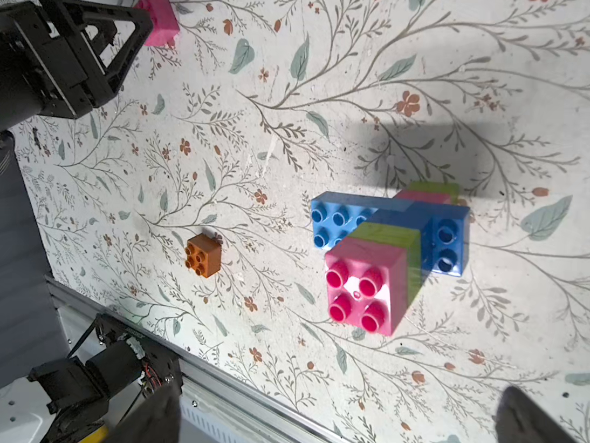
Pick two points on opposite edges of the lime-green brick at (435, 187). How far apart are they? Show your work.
Physical size: about 2.9 cm
Opposite edges: (416, 181), (458, 195)
Size in pixels = sqrt((458 - 416)^2 + (195 - 181)^2) = 44 px
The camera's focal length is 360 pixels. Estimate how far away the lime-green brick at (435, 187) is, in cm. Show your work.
Distance = focal length * physical size / size in pixels = 360 * 2.9 / 44 = 23.7 cm
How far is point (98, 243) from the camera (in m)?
0.55
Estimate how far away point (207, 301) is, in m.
0.43
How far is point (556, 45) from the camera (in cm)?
19.1
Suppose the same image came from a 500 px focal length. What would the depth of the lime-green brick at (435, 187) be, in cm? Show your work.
Distance = focal length * physical size / size in pixels = 500 * 2.9 / 44 = 33.0 cm
